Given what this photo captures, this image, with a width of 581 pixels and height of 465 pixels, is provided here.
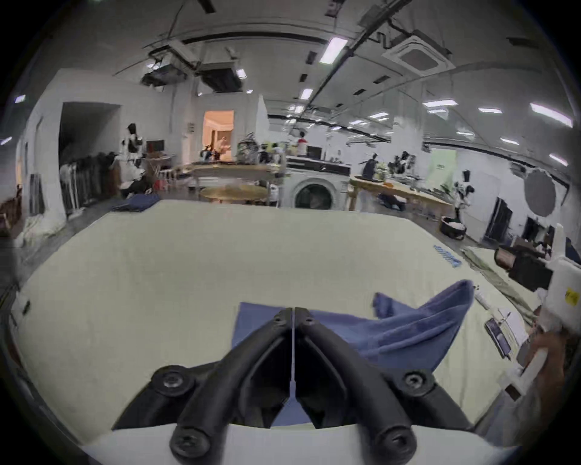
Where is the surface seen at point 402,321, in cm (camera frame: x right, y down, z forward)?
(25.6, 20.5, 30.9)

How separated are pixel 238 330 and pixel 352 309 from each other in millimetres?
257

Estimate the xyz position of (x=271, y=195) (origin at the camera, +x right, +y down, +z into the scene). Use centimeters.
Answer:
(-19.2, -38.2, 171.6)

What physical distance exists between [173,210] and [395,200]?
4.49 m

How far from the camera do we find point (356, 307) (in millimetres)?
370

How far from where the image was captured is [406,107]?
4396 mm

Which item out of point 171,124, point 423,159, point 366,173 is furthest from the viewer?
point 423,159

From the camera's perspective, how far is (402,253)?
0.63 metres

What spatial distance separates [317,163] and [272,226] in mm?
898

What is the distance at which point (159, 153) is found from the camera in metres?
3.52

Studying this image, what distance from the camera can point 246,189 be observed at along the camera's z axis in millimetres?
1836

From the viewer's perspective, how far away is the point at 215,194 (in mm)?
1587

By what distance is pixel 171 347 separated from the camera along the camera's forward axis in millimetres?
213

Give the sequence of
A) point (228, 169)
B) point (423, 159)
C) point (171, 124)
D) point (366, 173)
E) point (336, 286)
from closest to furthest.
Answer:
point (336, 286) → point (228, 169) → point (366, 173) → point (171, 124) → point (423, 159)

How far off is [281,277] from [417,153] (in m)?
7.47

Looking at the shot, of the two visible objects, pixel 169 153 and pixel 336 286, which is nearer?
pixel 336 286

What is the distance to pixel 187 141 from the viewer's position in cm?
467.2

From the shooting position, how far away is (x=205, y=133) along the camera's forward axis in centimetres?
508.5

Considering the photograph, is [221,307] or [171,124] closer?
[221,307]

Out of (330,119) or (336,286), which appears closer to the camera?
(336,286)

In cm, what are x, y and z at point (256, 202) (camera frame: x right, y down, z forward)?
(-33.2, -29.7, 161.5)

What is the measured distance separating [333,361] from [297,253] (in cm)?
48.6

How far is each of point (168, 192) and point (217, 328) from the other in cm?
390.7
